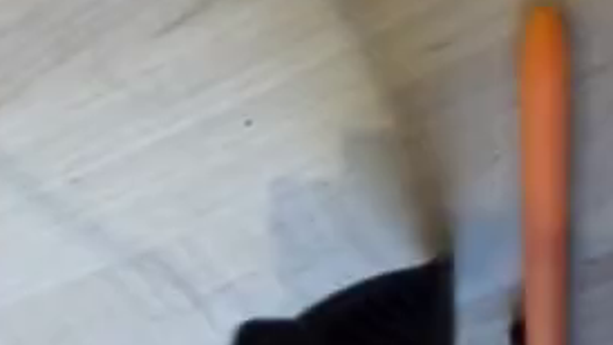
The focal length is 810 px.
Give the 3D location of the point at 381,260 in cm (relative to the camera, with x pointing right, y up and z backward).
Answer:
(1.9, -2.2, -20.4)

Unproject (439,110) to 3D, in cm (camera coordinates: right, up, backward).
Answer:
(3.1, 1.4, -18.6)

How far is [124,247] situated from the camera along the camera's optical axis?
0.701 ft

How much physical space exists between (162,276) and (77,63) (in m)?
0.06

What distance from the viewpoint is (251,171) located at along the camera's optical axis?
19.9cm

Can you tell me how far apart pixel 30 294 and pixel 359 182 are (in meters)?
0.09

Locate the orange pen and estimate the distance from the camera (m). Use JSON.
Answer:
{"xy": [547, 231], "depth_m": 0.186}

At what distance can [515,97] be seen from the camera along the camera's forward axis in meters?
0.18

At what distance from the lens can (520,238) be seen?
0.20 meters

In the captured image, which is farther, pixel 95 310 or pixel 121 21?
pixel 95 310

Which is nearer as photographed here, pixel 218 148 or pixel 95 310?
pixel 218 148

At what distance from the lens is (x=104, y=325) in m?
0.23

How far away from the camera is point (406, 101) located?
0.611 feet

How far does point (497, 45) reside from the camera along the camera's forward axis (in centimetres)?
17.8

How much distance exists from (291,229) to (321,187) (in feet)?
0.05

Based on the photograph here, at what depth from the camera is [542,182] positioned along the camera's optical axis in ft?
0.59
